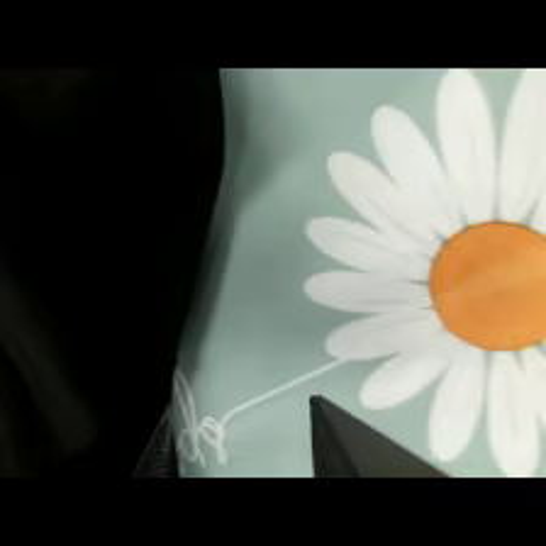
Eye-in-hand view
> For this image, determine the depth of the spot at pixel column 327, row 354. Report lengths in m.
roughly 0.201 meters
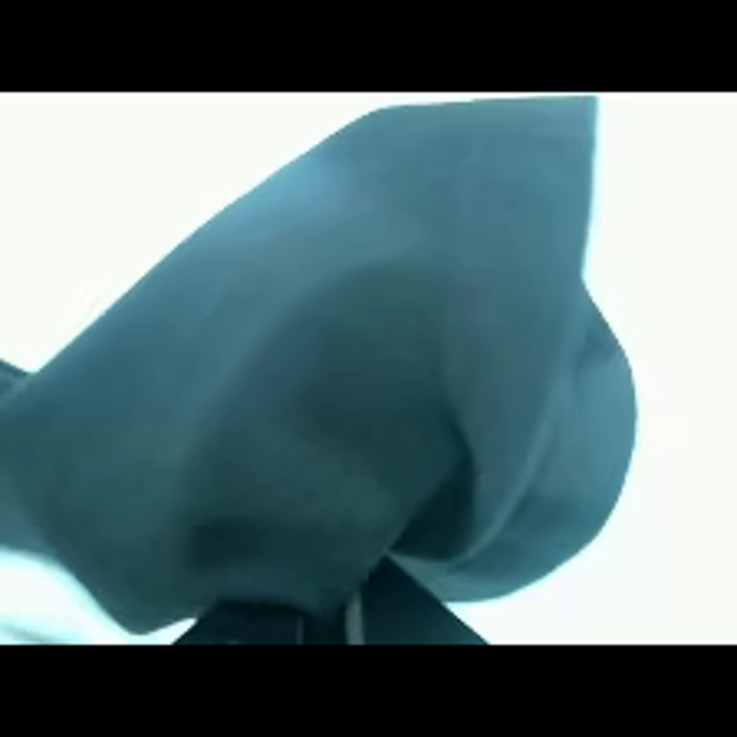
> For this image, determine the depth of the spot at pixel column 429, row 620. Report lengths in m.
roughly 0.140 meters
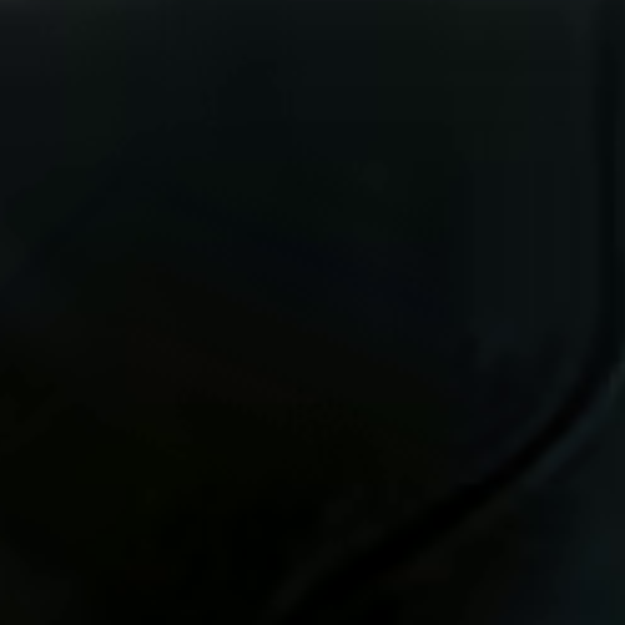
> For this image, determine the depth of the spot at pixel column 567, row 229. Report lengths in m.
roughly 0.193 meters
